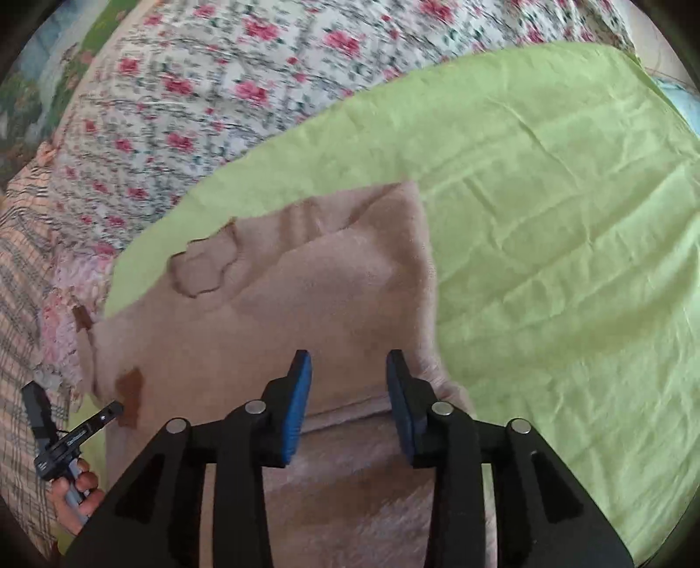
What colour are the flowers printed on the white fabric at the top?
Pinkish red.
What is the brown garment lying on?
A green sheet.
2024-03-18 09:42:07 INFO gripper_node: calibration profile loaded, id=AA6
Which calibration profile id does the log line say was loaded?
The log line says profile id AA6 was loaded.
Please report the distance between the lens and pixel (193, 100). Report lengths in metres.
Pixel (193, 100) lies at roughly 0.271 metres from the camera.
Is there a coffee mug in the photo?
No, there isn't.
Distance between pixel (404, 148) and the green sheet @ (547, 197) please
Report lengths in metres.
A string stretched from pixel (404, 148) to the green sheet @ (547, 197) would measure 0.139 metres.
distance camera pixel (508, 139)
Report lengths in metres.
The range from the camera to pixel (508, 139) is 0.183 metres.
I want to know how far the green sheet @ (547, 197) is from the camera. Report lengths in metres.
Looking through the camera, the green sheet @ (547, 197) is about 0.146 metres away.
